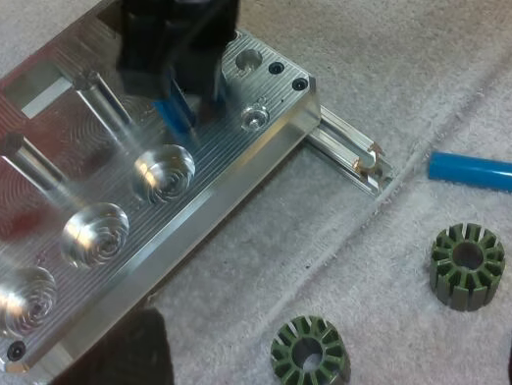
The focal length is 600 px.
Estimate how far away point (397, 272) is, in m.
0.375
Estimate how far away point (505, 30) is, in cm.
45.9
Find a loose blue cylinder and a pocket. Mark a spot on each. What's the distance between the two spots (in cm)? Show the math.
Loose blue cylinder: pixel (479, 172), depth ≈ 38.8 cm
Pocket: pixel (165, 170), depth ≈ 36.8 cm
Difference across the image ≈ 19.8 cm
Depth difference = 38.8 - 36.8 = 2.0 cm
Distance = √(difference across the image² + depth difference²) = √(19.8² + 2.0²) = 19.9 cm
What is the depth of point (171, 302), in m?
0.384
